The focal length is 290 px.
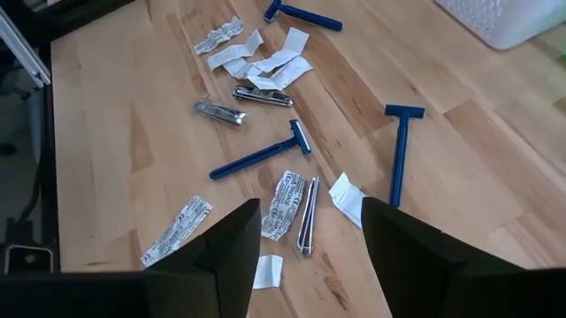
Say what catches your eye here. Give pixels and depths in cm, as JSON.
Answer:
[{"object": "printed sachet", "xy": [285, 205], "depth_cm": 28.8}]

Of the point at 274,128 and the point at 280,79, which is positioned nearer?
the point at 274,128

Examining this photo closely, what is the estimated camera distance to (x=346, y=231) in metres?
0.271

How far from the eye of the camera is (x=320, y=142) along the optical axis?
317 millimetres

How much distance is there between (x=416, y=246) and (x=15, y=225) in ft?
1.375

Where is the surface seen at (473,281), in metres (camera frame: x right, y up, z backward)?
(0.034, -0.022, -0.052)

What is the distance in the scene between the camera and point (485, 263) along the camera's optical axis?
0.059 meters

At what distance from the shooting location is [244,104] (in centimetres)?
36.2

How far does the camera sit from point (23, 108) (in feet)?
1.467

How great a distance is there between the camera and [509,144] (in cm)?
27.5

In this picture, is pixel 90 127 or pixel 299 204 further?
pixel 90 127

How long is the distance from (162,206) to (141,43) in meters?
0.292

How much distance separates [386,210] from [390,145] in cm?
22.4

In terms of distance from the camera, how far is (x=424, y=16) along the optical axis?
1.197 feet

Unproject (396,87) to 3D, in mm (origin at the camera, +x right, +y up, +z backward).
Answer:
(124, 82, -328)

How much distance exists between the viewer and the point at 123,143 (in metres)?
0.374

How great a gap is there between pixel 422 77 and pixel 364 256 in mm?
212

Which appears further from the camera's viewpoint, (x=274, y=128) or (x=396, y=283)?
(x=274, y=128)
